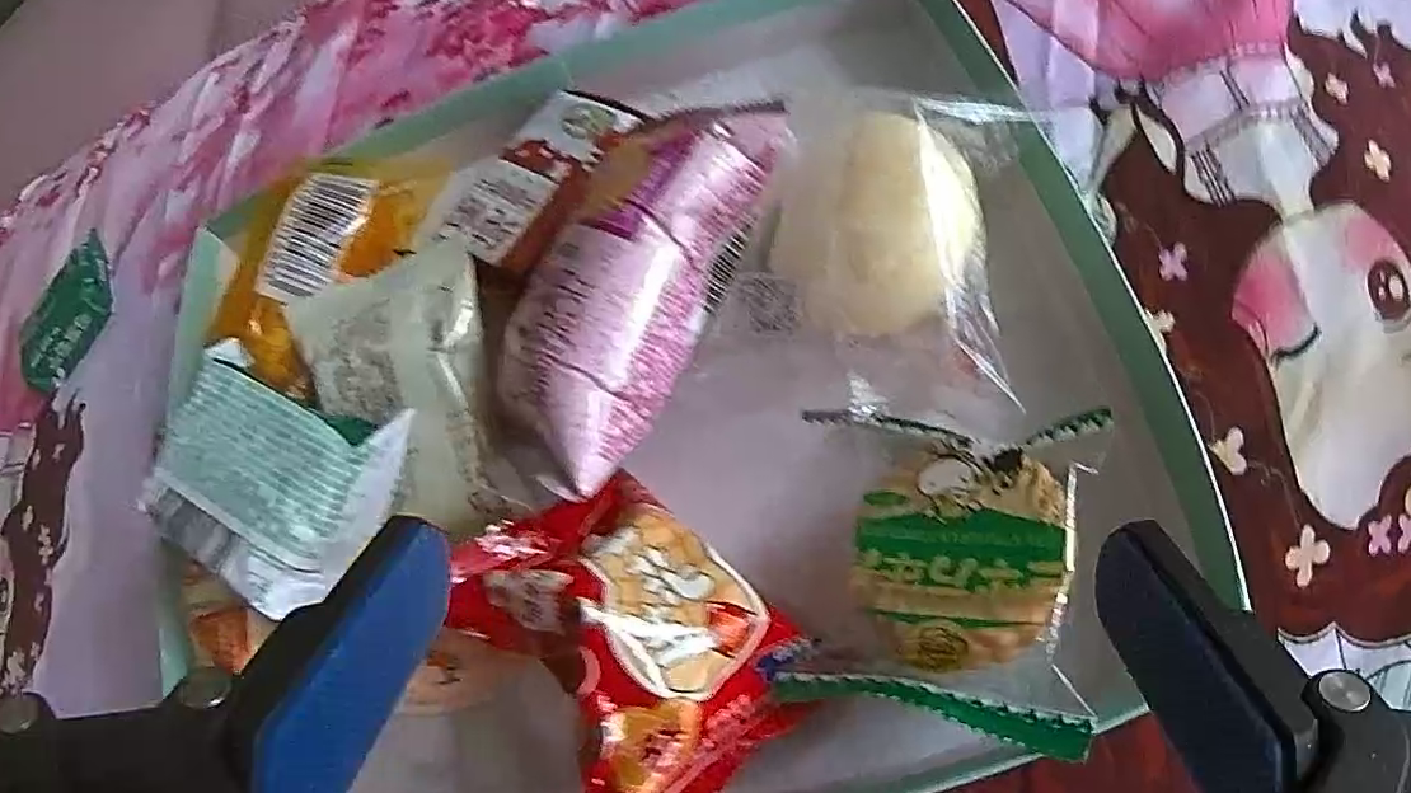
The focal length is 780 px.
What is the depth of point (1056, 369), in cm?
18.9
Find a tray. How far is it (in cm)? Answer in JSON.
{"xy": [481, 777], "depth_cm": 17.2}
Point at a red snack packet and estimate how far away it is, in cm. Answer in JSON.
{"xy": [642, 622], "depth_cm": 13.7}
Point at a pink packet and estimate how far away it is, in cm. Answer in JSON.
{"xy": [600, 336], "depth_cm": 17.0}
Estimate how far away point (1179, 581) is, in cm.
8.5
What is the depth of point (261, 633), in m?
0.163
